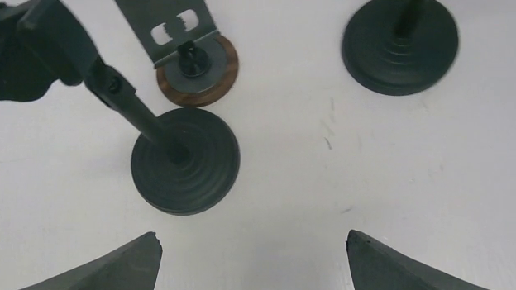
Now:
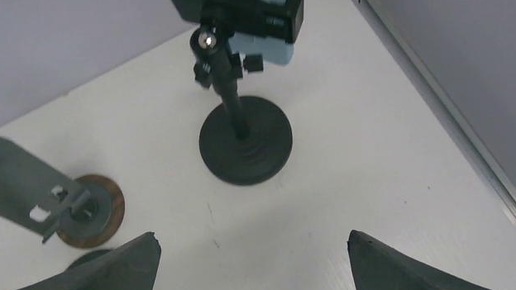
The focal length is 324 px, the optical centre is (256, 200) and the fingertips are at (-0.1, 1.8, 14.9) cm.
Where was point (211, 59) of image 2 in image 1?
out of view
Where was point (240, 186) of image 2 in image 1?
[373, 91]
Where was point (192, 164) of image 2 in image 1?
[327, 48]
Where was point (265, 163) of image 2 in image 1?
[414, 72]
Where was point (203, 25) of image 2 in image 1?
out of view
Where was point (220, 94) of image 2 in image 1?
out of view
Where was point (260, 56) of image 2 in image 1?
out of view
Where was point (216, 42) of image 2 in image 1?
out of view
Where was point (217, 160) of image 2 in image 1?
[359, 48]
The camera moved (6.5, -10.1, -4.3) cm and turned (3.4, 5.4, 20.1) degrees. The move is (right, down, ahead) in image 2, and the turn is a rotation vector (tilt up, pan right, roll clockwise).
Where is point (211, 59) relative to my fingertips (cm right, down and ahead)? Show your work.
Match in image 1: out of view, so can't triangulate
Depth by eye ≈ 22.4 cm
Right of the camera = (x − centre x) × depth ÷ focal length = (211 − 256) × 22.4 ÷ 324 = -3.1 cm
Down from the camera = (y − centre y) × depth ÷ focal length = (59 − 200) × 22.4 ÷ 324 = -9.7 cm
Offset = (right, down, depth) − fingertips = (-3.1, -9.7, 22.4) − (-0.1, 1.8, 14.9) = (-3.0, -11.5, 7.5) cm
Between the fingers? no
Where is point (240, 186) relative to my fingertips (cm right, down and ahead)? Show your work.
Match in image 1: (373, 91)
Lens distortion: small
Corrected for the turn = (373, 91) rotated by (-3.4, -5.4, -20.1) degrees = (299, 87)
Shift in y = 87 − 186 = -99 px
Pixels from centre = 87 − 200 = -113 px
Depth = (focal length × move down − pixels from centre × move ahead) ÷ shift = (324 × (-10.1) − (-113) × (-4.3)) ÷ (-99) = (-3272.4 − 485.9) ÷ (-99) = -3758.3 ÷ (-99) = 38.0 cm
Right of the camera = (x − centre x) × depth ÷ focal length = (240 − 256) × 38.0 ÷ 324 = -1.9 cm
Down from the camera = (y − centre y) × depth ÷ focal length = (186 − 200) × 38.0 ÷ 324 = -1.6 cm
Offset = (right, down, depth) − fingertips = (-1.9, -1.6, 38.0) − (-0.1, 1.8, 14.9) = (-1.8, -3.4, 23.1) cm
Between the fingers? no
